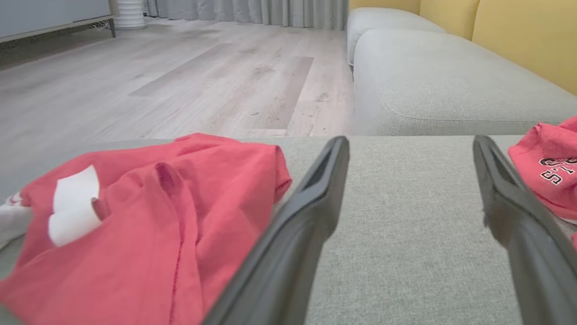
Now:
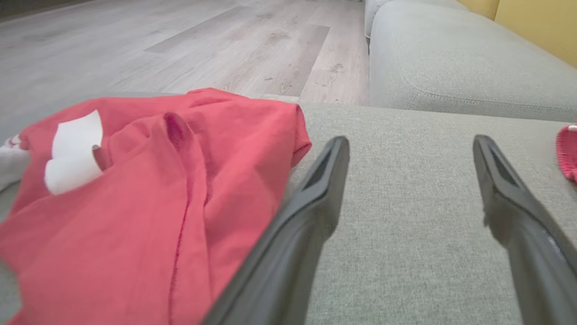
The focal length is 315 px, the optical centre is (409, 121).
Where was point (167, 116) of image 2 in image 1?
[158, 166]
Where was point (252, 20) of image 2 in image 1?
[236, 57]
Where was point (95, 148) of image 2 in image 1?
[93, 200]
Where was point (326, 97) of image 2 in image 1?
[313, 127]
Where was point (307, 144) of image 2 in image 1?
[287, 181]
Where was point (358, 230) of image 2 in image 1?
[340, 255]
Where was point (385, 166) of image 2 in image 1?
[364, 193]
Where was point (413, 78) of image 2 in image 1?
[393, 104]
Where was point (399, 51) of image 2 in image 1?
[380, 79]
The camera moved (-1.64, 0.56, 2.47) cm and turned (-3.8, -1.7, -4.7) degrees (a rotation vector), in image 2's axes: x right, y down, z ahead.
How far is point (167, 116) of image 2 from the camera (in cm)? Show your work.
In image 1: (158, 166)
Lens distortion: too large to triangulate
Estimated depth ≈ 17.4 cm
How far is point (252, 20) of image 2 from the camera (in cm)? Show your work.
In image 1: (236, 57)
Lens distortion: small
Corrected for the turn = (236, 57) rotated by (3.8, 1.7, 4.7) degrees = (252, 22)
Parallax in y = 22 - 20 = 2 px, too small to triangulate
Estimated depth ≈ 202.7 cm
